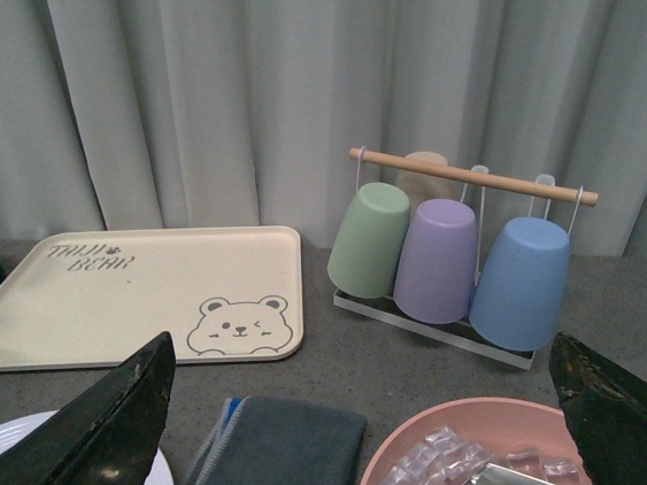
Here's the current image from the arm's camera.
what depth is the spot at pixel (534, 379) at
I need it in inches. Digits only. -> 18.2
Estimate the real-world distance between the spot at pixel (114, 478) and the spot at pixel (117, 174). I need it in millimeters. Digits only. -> 608
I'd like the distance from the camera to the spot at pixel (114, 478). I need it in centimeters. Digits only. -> 7.6
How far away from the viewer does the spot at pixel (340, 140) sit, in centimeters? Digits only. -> 59.4
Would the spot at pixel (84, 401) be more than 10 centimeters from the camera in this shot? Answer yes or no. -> no
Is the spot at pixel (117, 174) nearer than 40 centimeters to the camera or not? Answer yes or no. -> no
